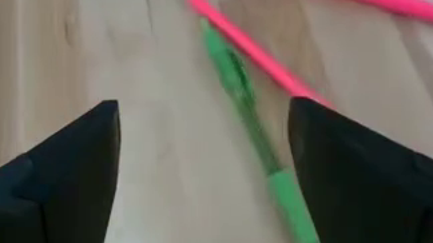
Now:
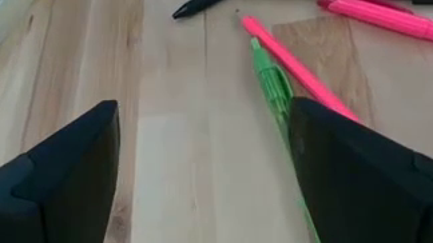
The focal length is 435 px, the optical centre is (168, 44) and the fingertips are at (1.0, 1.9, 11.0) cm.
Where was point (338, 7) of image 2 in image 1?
out of view
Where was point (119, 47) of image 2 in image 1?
[58, 37]
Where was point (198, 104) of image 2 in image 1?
[155, 94]
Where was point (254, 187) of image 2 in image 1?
[223, 179]
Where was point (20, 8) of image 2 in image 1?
out of view
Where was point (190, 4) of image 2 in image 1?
out of view
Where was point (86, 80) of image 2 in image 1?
[26, 79]
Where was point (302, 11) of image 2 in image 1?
out of view
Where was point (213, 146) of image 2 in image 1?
[176, 139]
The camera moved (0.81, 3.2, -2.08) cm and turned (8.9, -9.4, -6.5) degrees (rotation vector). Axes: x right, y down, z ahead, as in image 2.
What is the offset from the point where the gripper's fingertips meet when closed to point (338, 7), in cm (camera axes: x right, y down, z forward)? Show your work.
Match in image 1: out of view, so can't triangulate
Depth by eye: about 26.7 cm
Right of the camera = (x - centre x) * depth / focal length = (338 - 168) * 26.7 / 435 = 10.4 cm
Down from the camera = (y - centre y) * depth / focal length = (7 - 44) * 26.7 / 435 = -2.3 cm
Offset = (right, down, depth) - fingertips = (10.4, -2.3, 26.7) - (1.0, 1.9, 11.0) = (9.4, -4.2, 15.7) cm
Between the fingers? no
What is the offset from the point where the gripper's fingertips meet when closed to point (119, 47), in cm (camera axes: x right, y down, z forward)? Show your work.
Match in image 1: (58, 37)
Lens distortion: small
Without the rotation = (58, 37) rotated by (-8.9, 9.4, 6.5) degrees = (129, 96)
Shift in y = 96 - 47 = 49 px
Pixels from centre = 96 - 44 = 52 px
Depth = (focal length * move down - pixels from centre * move ahead) / shift = (435 * 3.2 - 52 * (-2.08)) / 49 = (1392 - (-108.16)) / 49 = 1500.16 / 49 = 30.6 cm
Right of the camera = (x - centre x) * depth / focal length = (119 - 168) * 30.6 / 435 = -3.4 cm
Down from the camera = (y - centre y) * depth / focal length = (47 - 44) * 30.6 / 435 = 0.2 cm
Offset = (right, down, depth) - fingertips = (-3.4, 0.2, 30.6) - (1.0, 1.9, 11.0) = (-4.4, -1.7, 19.6) cm
Between the fingers? no
